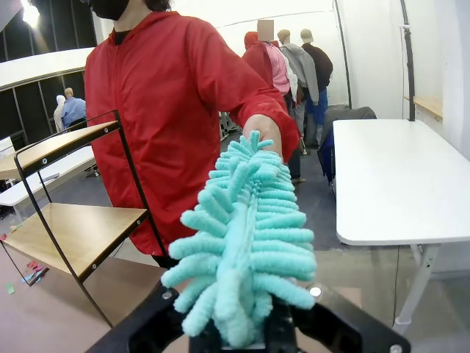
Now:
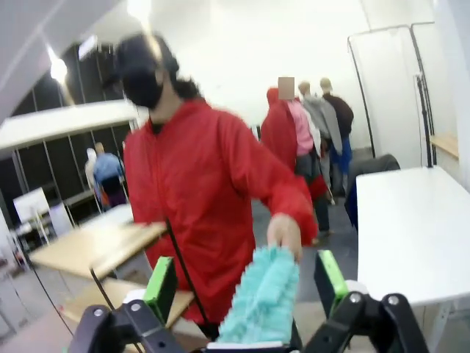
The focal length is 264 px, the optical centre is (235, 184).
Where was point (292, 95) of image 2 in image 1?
[271, 38]
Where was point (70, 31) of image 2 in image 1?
out of view
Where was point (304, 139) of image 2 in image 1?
[280, 82]
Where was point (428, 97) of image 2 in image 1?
[412, 60]
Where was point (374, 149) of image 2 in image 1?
[352, 106]
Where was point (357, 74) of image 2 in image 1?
[339, 26]
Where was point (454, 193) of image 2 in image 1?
[438, 144]
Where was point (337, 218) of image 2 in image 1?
[308, 167]
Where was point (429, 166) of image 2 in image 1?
[411, 120]
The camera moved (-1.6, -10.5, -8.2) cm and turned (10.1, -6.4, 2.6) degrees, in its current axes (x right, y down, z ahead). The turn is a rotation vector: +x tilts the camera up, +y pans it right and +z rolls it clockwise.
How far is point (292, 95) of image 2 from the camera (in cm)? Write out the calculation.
Match in image 1: (271, 38)
Lens distortion: too large to triangulate
Depth ≈ 228.3 cm
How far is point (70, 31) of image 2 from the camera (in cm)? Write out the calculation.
Match in image 1: out of view, so can't triangulate
Depth ≈ 157.6 cm
